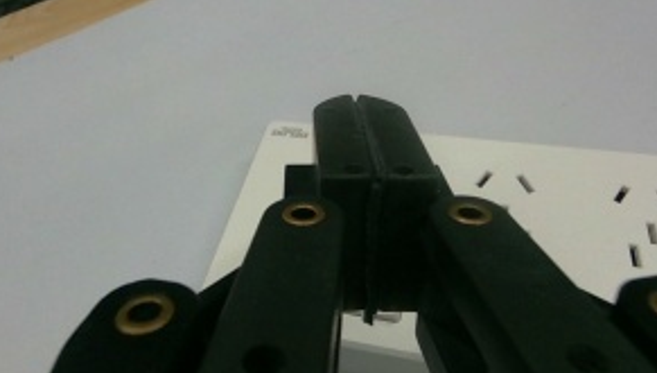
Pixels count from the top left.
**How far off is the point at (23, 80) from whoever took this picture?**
28.6 cm

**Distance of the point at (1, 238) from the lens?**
21.1 cm

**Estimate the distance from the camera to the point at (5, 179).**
23.4 cm

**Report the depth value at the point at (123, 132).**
24.6 cm

